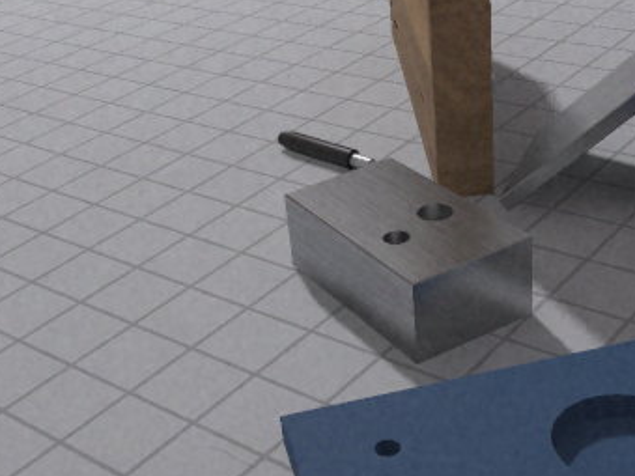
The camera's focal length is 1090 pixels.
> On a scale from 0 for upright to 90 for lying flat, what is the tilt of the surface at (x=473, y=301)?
Approx. 0 degrees
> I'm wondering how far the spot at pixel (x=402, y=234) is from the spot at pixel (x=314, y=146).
Approx. 12 cm
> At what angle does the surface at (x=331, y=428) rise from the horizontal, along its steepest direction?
Approx. 0 degrees
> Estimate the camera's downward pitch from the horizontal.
Approx. 29 degrees
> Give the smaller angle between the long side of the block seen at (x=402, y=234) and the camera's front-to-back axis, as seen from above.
Approx. 28 degrees
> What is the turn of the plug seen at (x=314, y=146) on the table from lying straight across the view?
Approx. 44 degrees
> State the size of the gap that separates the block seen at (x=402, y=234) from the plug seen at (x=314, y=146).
Approx. 4 cm
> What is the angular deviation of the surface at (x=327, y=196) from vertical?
Approx. 90 degrees
